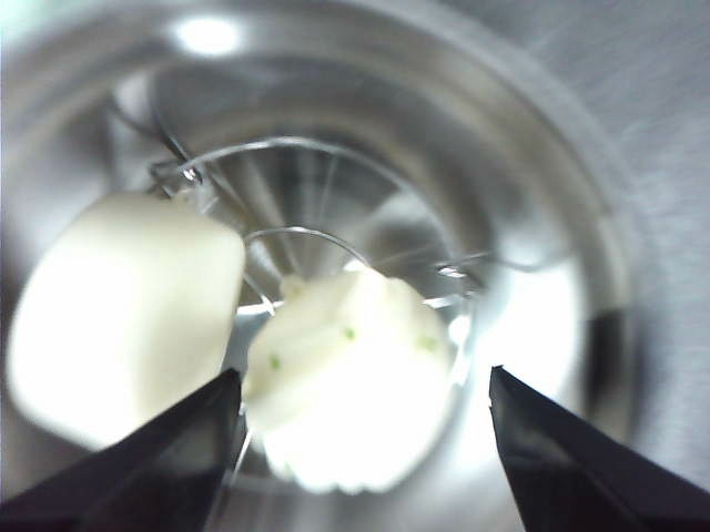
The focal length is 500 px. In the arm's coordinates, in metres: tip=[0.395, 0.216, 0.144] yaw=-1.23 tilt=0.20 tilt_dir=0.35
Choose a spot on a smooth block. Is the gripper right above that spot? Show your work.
Smooth block: pixel (123, 310)
Where the gripper would land: (367, 363)
Gap right in the image ≈ -0.051 m
Gap up in the image ≈ 0.021 m
Image right, in the arm's axes = (cos(yaw), sin(yaw)) = (cos(-1.23), sin(-1.23)) = (0.334, -0.942)
Image up, in the arm's axes = (-sin(yaw), cos(yaw)) = (0.942, 0.334)
Move = gap right × image right + gap up × image up = -0.051 × (0.334, -0.942) + 0.021 × (0.942, 0.334) = (0.003, 0.055) m
Target = tip + move = (0.395, 0.216) + (0.003, 0.055) = (0.398, 0.271) m
Distance to move = √(0.003² + 0.055²) = 0.055 m
Lined up (within 0.02 m)? 0.055 ≥ 0.02, so no
